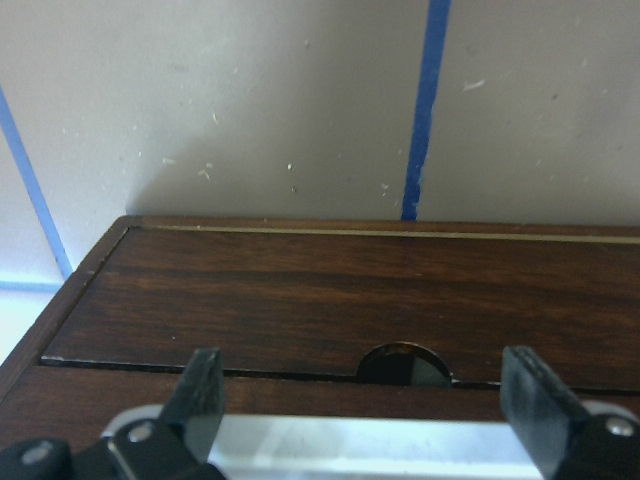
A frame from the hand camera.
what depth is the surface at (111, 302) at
Approximately 23.6 cm.
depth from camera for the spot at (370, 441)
Approximately 16.5 cm.
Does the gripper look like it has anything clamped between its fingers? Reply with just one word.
Unclear
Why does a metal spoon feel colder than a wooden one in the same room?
Metal conducts heat away from your hand faster than wood does, so it feels colder at the same temperature.
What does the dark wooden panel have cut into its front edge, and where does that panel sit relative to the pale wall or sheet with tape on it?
The panel has a rounded dark notch in its front edge and sits in front of the pale, taped surface.
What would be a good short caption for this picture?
Gripper facing a dark wooden surface
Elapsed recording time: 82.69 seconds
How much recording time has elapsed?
82.69 seconds
